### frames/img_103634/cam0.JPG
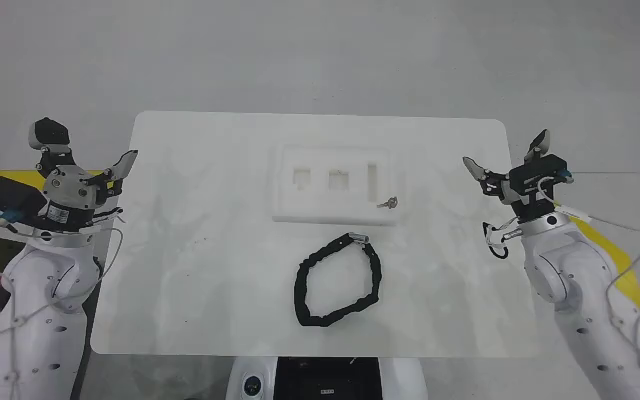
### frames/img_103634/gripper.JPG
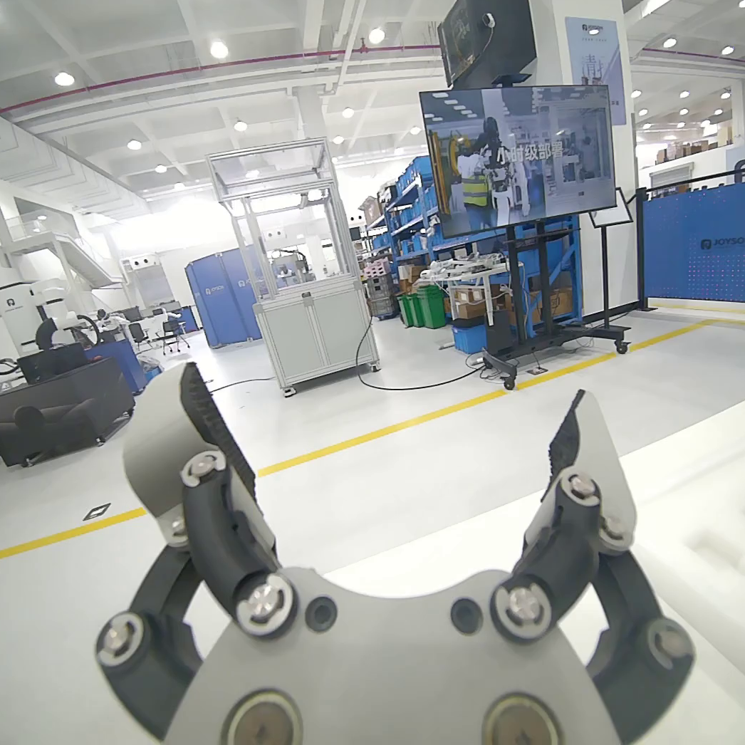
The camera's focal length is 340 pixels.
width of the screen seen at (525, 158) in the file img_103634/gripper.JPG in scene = 79 centimeters
